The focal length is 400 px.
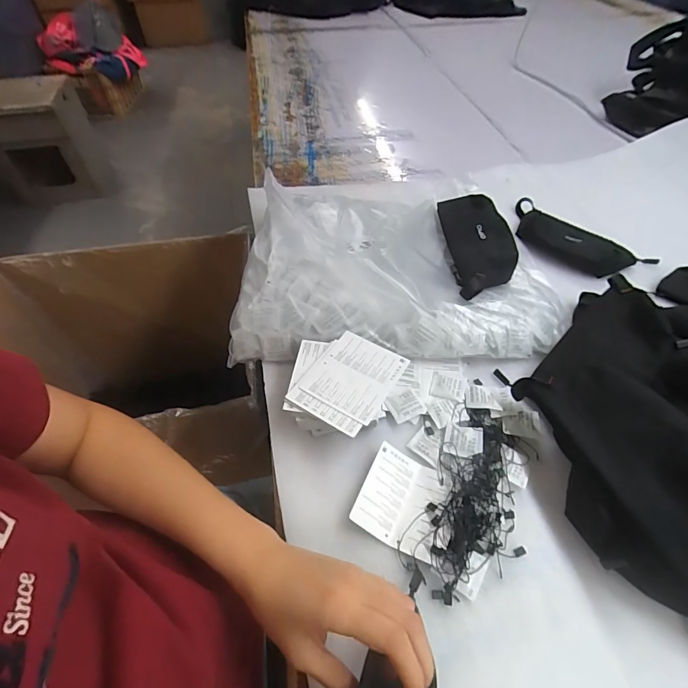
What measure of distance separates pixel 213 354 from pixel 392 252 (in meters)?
0.834

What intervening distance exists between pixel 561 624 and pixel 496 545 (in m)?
0.077

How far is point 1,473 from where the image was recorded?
216 millimetres

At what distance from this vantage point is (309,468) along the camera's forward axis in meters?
0.431

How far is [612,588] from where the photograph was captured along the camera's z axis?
0.362 m

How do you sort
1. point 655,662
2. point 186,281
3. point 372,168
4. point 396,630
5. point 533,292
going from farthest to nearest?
point 186,281, point 372,168, point 533,292, point 655,662, point 396,630

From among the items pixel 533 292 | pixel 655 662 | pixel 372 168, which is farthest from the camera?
pixel 372 168

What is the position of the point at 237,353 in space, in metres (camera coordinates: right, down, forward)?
(-0.143, 0.012, 0.533)

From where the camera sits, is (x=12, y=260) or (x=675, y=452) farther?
(x=12, y=260)

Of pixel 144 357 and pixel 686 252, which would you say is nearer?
pixel 686 252

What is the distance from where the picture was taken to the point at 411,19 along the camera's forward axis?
1.594 metres

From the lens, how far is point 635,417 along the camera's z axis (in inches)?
14.75

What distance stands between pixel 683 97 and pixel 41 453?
4.254 ft

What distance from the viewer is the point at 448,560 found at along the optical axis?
1.186ft

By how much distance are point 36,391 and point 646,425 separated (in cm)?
50.9

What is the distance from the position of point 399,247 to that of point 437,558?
14.70 inches

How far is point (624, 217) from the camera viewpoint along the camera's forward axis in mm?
905

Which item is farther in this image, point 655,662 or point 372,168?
point 372,168

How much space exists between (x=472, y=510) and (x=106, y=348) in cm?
111.4

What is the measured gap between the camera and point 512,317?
0.525 metres

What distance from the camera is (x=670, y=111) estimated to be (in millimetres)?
901

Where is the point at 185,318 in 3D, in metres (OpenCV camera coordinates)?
(-0.439, -0.072, 1.096)

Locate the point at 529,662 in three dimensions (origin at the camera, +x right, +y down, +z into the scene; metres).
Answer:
(0.157, 0.269, 0.334)
